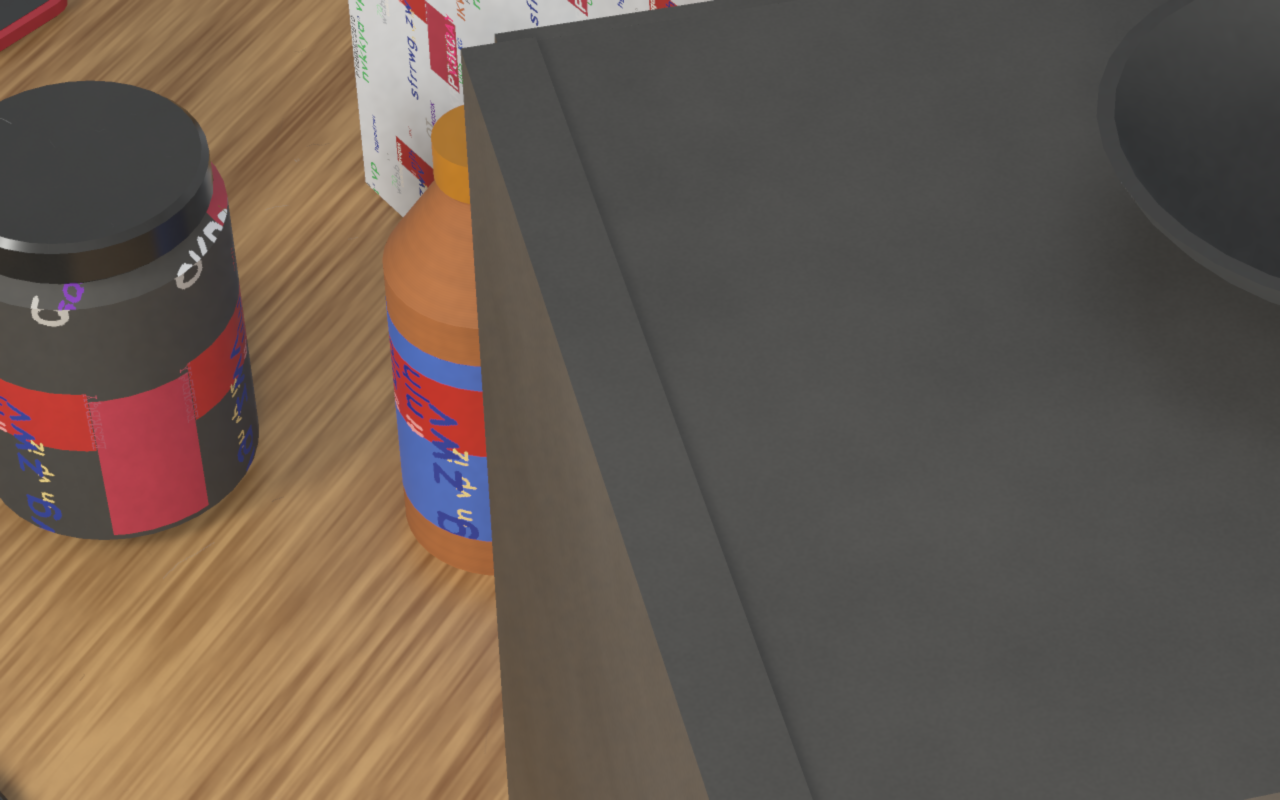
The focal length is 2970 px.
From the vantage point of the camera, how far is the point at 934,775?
0.428m

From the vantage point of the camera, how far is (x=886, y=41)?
1.822ft

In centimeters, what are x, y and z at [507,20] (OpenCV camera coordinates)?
(-4.0, -11.4, 89.2)

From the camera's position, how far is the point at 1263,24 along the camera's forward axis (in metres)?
0.537

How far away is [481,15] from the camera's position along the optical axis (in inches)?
35.61

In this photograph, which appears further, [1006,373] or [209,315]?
[209,315]

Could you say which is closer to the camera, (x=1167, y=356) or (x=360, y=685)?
(x=1167, y=356)

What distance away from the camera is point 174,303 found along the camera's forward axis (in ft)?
2.796

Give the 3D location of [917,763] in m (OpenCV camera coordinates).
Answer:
(0.040, 0.053, 0.430)

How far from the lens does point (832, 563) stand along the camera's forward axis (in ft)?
1.505

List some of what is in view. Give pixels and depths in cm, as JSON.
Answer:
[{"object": "jar", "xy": [117, 315], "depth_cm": 84.3}]

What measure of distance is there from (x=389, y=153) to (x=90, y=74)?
142mm

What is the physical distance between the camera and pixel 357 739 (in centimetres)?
85.2

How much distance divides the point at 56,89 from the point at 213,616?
16.3 centimetres

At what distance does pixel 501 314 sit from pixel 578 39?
0.177 feet

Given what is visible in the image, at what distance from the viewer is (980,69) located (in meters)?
0.549

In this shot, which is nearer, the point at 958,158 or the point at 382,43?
the point at 958,158

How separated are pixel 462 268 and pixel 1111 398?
0.366m
